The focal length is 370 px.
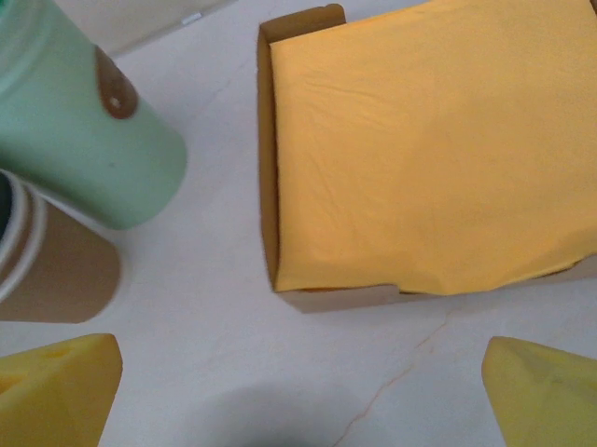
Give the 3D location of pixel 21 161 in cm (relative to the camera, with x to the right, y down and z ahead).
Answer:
(-16.4, -3.7, 21.6)

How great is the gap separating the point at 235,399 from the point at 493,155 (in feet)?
0.677

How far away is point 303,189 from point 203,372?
0.134 meters

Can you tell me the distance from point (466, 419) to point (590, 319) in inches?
3.23

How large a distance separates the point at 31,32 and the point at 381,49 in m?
0.200

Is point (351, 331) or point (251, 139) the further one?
point (251, 139)

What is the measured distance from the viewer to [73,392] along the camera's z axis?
77 millimetres

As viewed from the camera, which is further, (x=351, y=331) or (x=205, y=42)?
(x=205, y=42)

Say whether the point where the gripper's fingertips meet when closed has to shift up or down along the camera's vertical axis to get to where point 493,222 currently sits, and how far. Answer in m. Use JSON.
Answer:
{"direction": "up", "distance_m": 0.034}

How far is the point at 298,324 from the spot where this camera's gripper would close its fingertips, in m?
0.140

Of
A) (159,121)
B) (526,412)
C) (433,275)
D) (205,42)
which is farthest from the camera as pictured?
(205,42)

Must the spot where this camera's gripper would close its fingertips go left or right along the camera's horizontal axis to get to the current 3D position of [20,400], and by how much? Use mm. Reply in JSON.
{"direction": "left", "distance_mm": 50}

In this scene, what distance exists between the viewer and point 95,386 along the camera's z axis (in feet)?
0.280

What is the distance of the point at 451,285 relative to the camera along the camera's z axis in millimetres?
180

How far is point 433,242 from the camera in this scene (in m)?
0.187

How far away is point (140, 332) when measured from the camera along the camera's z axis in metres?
0.261

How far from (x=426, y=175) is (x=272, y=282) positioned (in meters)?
0.104

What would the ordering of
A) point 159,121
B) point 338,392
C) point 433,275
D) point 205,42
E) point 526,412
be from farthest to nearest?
point 205,42, point 159,121, point 338,392, point 433,275, point 526,412

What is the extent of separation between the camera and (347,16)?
12.94 inches

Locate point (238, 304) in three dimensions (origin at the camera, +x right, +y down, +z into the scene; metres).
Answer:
(-0.039, 0.054, 0.248)

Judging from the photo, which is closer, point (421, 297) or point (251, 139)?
point (421, 297)

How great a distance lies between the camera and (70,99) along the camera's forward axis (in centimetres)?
20.7

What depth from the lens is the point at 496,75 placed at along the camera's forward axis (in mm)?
214

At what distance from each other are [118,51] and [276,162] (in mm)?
334

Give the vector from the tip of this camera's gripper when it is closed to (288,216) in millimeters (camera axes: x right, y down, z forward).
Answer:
(-6, -38, 115)

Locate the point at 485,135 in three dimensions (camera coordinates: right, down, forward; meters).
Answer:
(0.106, -0.049, 0.203)

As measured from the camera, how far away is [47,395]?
0.069 m
